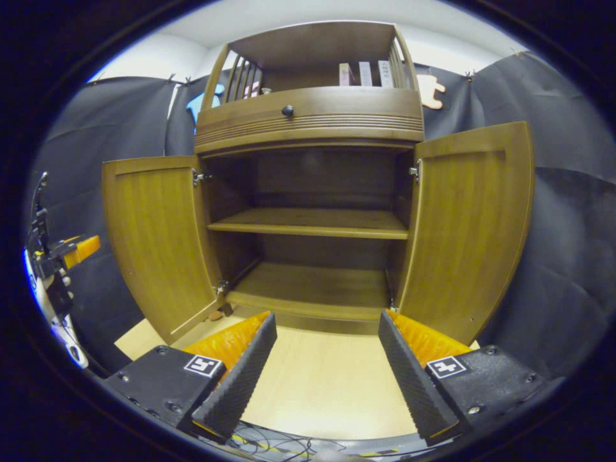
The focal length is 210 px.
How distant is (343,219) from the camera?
1.746 ft

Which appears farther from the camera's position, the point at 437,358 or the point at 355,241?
the point at 355,241

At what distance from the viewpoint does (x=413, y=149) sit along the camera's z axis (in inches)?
14.05

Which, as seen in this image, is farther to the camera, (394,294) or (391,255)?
(391,255)

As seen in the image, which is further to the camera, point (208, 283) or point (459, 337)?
point (208, 283)

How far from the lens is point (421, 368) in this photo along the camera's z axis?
0.06 m

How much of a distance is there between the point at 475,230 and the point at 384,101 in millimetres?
340

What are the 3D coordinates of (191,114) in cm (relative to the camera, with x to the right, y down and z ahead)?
(-66.4, -72.6, 81.4)

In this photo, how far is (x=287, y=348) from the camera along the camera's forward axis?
19.85 inches

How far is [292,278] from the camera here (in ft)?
2.43

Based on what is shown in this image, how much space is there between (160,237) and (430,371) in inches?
20.42

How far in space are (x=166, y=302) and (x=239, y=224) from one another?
305 mm

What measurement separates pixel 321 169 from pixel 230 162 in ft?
1.08

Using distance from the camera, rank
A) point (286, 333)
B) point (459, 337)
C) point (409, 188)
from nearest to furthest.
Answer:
1. point (459, 337)
2. point (409, 188)
3. point (286, 333)

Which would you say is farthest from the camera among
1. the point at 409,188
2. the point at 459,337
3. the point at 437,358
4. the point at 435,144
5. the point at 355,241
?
the point at 355,241

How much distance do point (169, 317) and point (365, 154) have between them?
33.59 inches

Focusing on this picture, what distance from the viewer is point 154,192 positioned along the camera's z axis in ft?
1.15

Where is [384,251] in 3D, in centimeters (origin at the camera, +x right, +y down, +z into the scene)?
(29.9, 9.3, 76.2)

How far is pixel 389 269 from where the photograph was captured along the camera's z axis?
26.35 inches

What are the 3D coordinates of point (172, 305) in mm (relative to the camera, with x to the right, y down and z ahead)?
(-358, 213, 412)

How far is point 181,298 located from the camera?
442 mm

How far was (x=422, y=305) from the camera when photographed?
12.97 inches

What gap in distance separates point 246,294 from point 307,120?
1.946 feet
